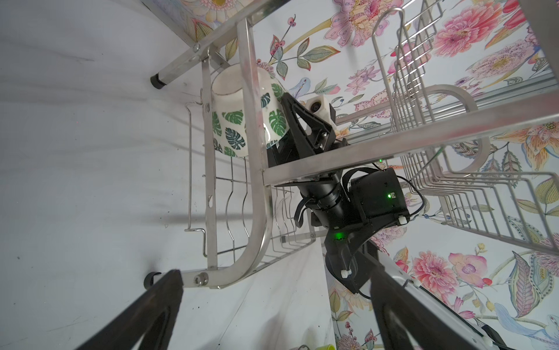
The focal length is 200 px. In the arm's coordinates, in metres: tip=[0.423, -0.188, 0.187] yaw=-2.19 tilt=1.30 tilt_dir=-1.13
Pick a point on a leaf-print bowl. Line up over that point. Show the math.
Leaf-print bowl: at (230, 121)
Spot straight below the gripper: (95, 291)
Offset right in the picture ≈ 0.019 m
Offset up in the picture ≈ 0.144 m
Picture right, in the arm's axes = (cos(yaw), sin(yaw)) = (cos(-2.19), sin(-2.19)) = (-0.580, -0.814)
Picture up, in the arm's axes = (-sin(yaw), cos(yaw)) = (0.814, -0.580)
Move = offset right · picture right + offset up · picture up = 0.019 · (-0.580, -0.814) + 0.144 · (0.814, -0.580) = (0.106, -0.099) m
New position = tip + move = (0.423, -0.188) + (0.106, -0.099) = (0.529, -0.287) m
Length of the move = √(0.106² + (-0.099)²) = 0.145 m
Lined up before the move (within 0.02 m)? 0.145 ≥ 0.02, so no
